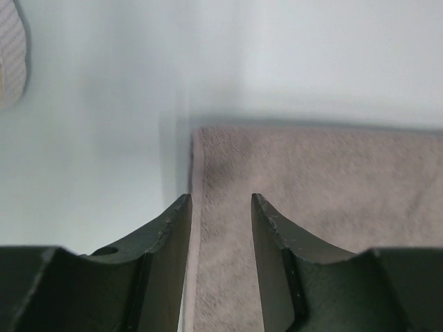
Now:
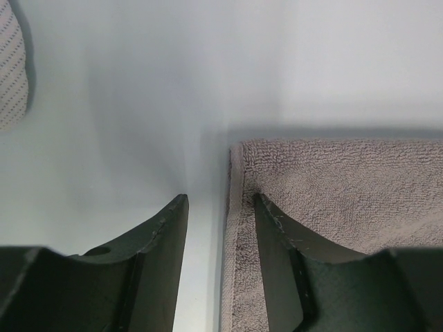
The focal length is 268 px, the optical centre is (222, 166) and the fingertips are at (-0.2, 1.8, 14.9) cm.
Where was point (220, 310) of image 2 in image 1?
[186, 280]
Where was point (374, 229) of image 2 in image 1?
[308, 200]
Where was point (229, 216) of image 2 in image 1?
[192, 194]
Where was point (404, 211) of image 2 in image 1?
[331, 186]
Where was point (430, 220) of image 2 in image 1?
[351, 193]
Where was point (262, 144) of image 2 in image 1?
[219, 130]
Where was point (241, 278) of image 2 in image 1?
[204, 248]
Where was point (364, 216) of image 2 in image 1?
[301, 191]
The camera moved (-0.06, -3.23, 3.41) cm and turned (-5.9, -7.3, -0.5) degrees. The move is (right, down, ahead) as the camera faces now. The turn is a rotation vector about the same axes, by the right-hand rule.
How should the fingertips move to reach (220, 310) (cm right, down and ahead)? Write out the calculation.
In image 1: (186, 280)
Lens distortion: small
Without the rotation = (186, 280) rotated by (5.9, 7.3, 0.5) degrees = (220, 248)
Shift in y = 248 - 310 = -62 px
Pixels from centre = 248 - 166 = 82 px
Depth = (focal length × move down - pixels from centre × move ahead) / shift = (268 × (-3.23) - 82 × 3.41) / (-62) = (-865.64 - 279.62) / (-62) = -1145.26 / (-62) = 18.5 cm
Right of the camera ≈ -0.2 cm
Down from the camera ≈ 10.1 cm
From the fingertips = (right, down, depth) - fingertips = (-0.2, 10.1, 18.5) - (-0.2, 1.8, 14.9) = (0.0, 8.3, 3.6) cm
Between the fingers? no
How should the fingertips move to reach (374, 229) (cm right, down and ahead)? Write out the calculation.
In image 1: (308, 200)
Lens distortion: small
Without the rotation = (308, 200) rotated by (5.9, 7.3, 0.5) degrees = (346, 174)
Shift in y = 174 - 229 = -55 px
Pixels from centre = 174 - 166 = 8 px
Depth = (focal length × move down - pixels from centre × move ahead) / shift = (268 × (-3.23) - 8 × 3.41) / (-55) = (-865.64 - 27.28) / (-55) = -892.92 / (-55) = 16.2 cm
Right of the camera = (x - centre x) × depth / focal length = (374 - 222) × 16.2 / 268 = 9.2 cm
Down from the camera = (y - centre y) × depth / focal length = (229 - 166) × 16.2 / 268 = 3.8 cm
From the fingertips = (right, down, depth) - fingertips = (9.2, 3.8, 16.2) - (-0.2, 1.8, 14.9) = (9.4, 2.0, 1.3) cm
Between the fingers? no
